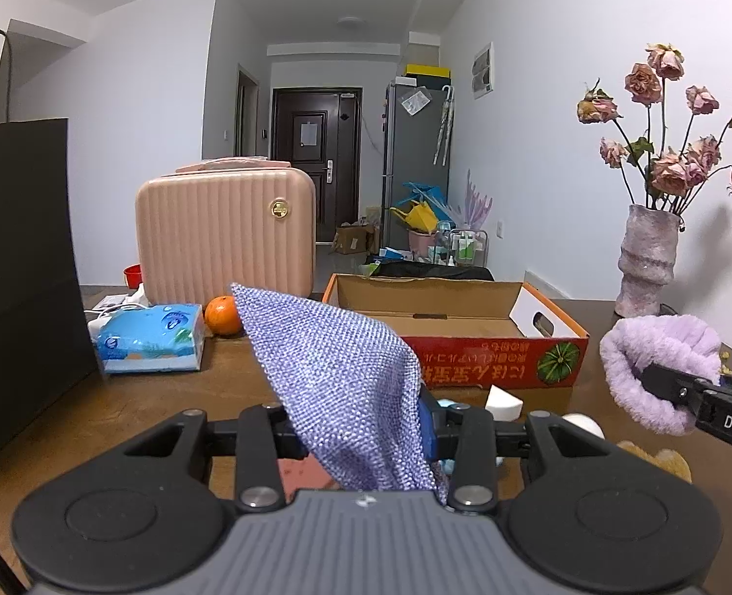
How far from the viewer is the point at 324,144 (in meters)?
4.539

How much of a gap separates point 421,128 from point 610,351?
3075 millimetres

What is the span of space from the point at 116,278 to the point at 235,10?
2.677 metres

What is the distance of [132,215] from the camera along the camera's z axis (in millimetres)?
2514

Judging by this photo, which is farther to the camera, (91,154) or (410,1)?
(410,1)

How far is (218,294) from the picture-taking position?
1.863 ft

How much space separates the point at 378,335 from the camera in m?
0.131

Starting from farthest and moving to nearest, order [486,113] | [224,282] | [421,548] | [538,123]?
[486,113] > [538,123] > [224,282] > [421,548]

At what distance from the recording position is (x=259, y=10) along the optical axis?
8.923 ft

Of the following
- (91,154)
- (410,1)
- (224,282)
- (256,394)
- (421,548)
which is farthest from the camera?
(410,1)

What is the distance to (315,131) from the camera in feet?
14.667

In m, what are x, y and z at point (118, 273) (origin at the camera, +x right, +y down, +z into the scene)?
(-2.163, -0.216, 2.668)

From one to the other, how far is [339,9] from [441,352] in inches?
151.44

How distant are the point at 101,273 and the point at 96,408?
3.133 meters

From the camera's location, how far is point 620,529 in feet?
0.133

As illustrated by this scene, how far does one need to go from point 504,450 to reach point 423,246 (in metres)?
2.764

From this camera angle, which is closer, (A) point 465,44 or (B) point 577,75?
(B) point 577,75

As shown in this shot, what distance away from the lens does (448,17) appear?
8.538 feet

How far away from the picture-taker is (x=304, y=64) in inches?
160.34

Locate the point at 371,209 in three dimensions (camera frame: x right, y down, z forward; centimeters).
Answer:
(7.0, -116.8, 475.6)

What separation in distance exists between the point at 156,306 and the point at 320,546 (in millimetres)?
476

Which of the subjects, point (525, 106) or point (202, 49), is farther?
point (202, 49)

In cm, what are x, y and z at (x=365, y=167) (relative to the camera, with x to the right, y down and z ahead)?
(-1.4, -172.8, 466.8)
